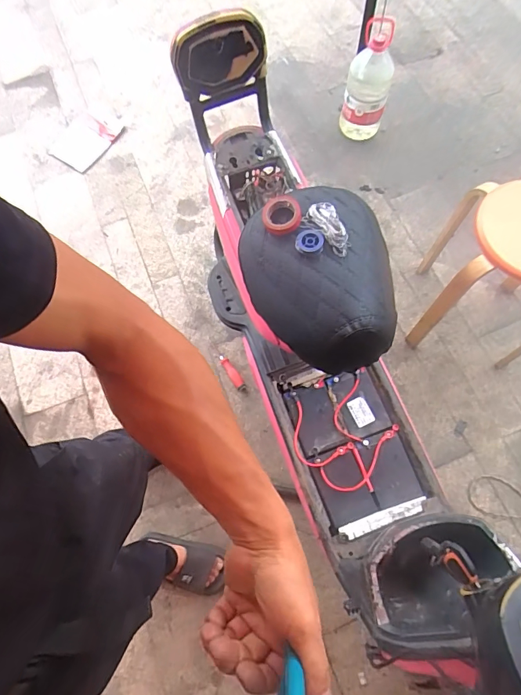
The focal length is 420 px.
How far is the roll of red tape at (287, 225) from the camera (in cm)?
64.5
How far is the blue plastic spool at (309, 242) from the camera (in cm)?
62.5
